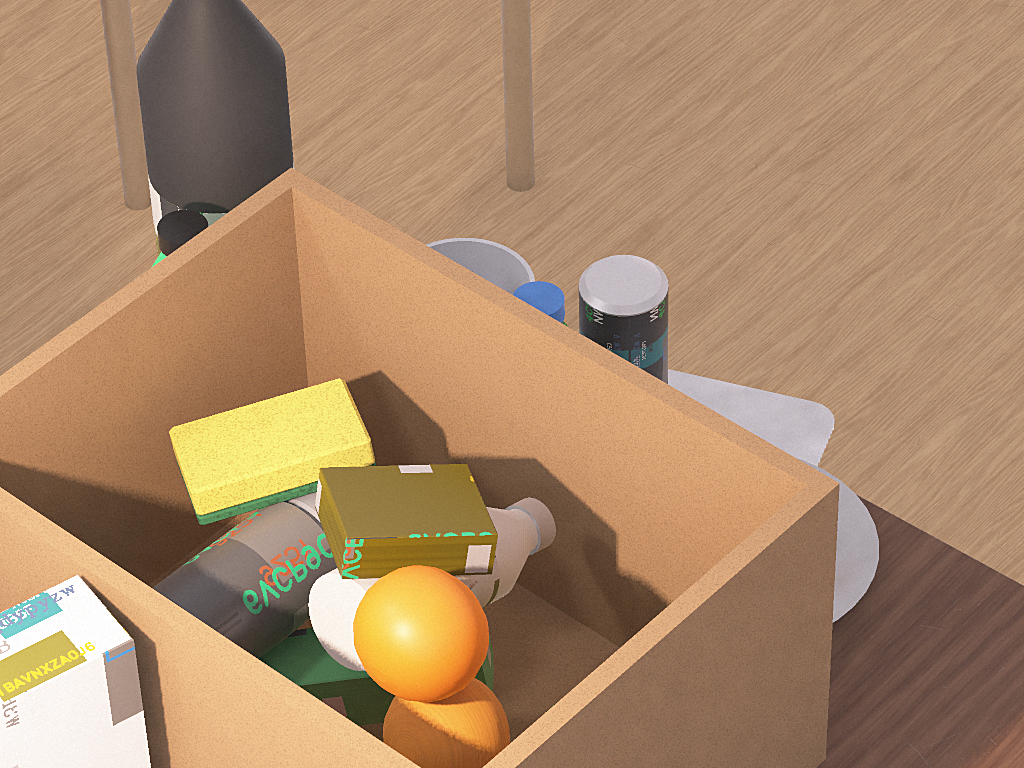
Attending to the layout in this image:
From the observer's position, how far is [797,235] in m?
3.741

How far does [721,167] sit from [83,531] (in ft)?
5.624

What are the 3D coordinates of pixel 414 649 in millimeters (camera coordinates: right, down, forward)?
(-50, 136, 1962)

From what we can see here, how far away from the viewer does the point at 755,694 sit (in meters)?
2.051

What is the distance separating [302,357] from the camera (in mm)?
2286

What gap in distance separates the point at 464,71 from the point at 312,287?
67.71 inches

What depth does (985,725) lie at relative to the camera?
2180 mm

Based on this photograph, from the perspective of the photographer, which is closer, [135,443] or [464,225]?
[135,443]

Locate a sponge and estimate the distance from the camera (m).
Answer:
[269, 450], 2.135 m

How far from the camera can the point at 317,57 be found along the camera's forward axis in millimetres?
3960

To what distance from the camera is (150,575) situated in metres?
2.266

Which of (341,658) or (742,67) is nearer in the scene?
(341,658)

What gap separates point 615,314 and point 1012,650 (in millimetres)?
303

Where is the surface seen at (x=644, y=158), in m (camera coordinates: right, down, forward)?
(0.133, -0.226, 3.831)

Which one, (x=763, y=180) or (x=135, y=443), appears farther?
(x=763, y=180)

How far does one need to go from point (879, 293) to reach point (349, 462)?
1.611m

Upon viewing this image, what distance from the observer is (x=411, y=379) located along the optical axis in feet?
7.286

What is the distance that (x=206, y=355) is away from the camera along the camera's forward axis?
7.242 ft
